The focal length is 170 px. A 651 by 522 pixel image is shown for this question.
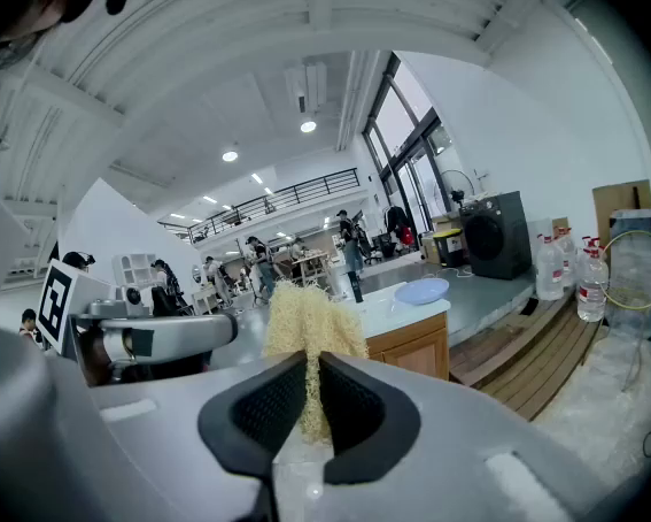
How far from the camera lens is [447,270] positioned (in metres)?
2.27

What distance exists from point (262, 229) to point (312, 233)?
2.10 meters

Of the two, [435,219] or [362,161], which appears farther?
[362,161]

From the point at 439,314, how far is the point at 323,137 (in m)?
7.11

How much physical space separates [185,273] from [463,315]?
559.1 cm

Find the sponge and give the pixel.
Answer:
[304, 314]

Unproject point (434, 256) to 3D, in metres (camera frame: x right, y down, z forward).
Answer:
(1.870, -0.077, 2.735)

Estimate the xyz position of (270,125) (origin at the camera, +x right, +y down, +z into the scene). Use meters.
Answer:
(-1.721, -4.438, 4.690)

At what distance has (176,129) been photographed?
3.31m

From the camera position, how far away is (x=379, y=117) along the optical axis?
410.1 centimetres

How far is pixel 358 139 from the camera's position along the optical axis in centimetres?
538.2

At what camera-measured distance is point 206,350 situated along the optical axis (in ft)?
0.30

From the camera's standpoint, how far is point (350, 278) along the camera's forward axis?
0.89m

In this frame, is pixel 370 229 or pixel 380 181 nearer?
pixel 380 181

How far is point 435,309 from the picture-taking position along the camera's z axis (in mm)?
573

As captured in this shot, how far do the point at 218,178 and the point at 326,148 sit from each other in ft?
14.60

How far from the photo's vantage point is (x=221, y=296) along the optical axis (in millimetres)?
4824

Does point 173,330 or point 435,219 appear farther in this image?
point 435,219
